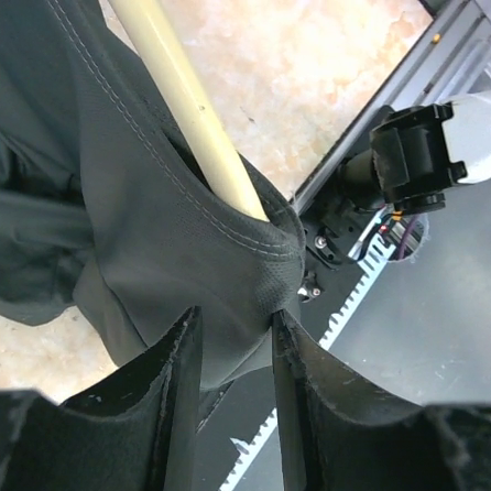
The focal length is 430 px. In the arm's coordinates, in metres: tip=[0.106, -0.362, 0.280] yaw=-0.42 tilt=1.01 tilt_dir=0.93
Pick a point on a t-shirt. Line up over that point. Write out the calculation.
T-shirt: pixel (43, 198)
Where the gripper would land: (151, 313)
Offset right in the picture ~ -0.093 m
Offset up in the picture ~ 0.094 m
Picture right, in the arm's axes = (cos(yaw), sin(yaw)) = (cos(-0.42), sin(-0.42)) = (0.913, -0.408)
Picture up, in the arm's axes = (-sin(yaw), cos(yaw)) = (0.408, 0.913)
Move = offset right * picture right + offset up * picture up = -0.093 * (0.913, -0.408) + 0.094 * (0.408, 0.913) = (-0.047, 0.124) m
New position = tip + move = (0.106, -0.362) + (-0.047, 0.124) = (0.059, -0.238) m
Distance to move = sqrt((-0.047)**2 + 0.124**2) = 0.133 m
Already lined up (within 0.02 m)? 0.133 >= 0.02, so no
